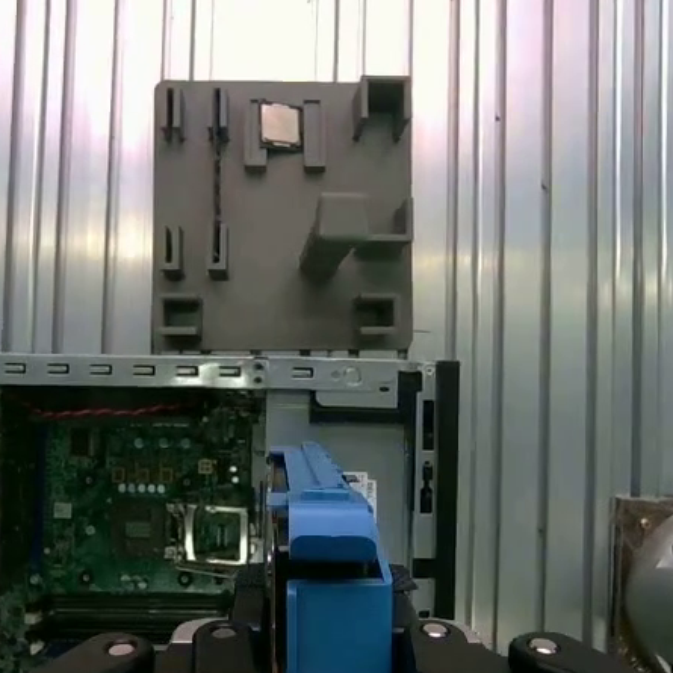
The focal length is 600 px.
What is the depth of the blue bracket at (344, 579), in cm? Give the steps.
Actual size ≈ 2.1 cm
Endpoints: (287, 585), (388, 575)
Size in pixels = sqrt((388 - 287)^2 + (585 - 575)^2) = 101 px
Depth = focal length * actual size / size in pixels = 600 * 2.1 / 101 = 12.5 cm
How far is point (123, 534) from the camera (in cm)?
45.9
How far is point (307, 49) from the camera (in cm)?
49.7
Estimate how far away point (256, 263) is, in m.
0.48
